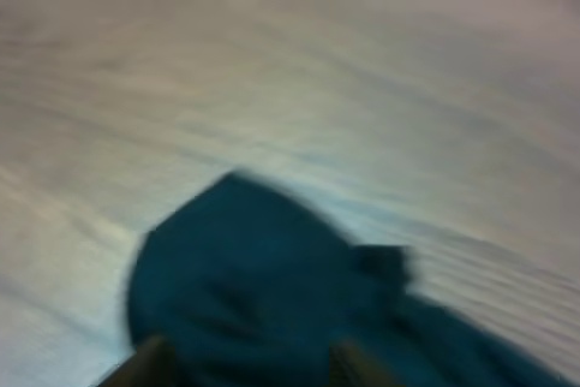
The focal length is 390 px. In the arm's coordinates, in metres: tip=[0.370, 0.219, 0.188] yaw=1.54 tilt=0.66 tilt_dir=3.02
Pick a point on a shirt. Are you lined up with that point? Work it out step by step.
Shirt: at (252, 277)
Going straight down, the gripper lands at: (231, 322)
Gap right in the picture: about 0.015 m
Gap up in the picture: about 0.032 m
Picture right, in the arm's axes = (cos(yaw), sin(yaw)) = (cos(1.54), sin(1.54)) = (0.031, 1.000)
Picture up, in the arm's axes = (-sin(yaw), cos(yaw)) = (-1.000, 0.031)
Move = gap right * picture right + gap up * picture up = 0.015 * (0.031, 1.000) + 0.032 * (-1.000, 0.031) = (-0.032, 0.016) m
Target = tip + move = (0.370, 0.219) + (-0.032, 0.016) = (0.338, 0.235) m
Distance to move = sqrt((-0.032)^2 + 0.016^2) = 0.036 m
Lined up (within 0.02 m)? 0.036 >= 0.02, so no
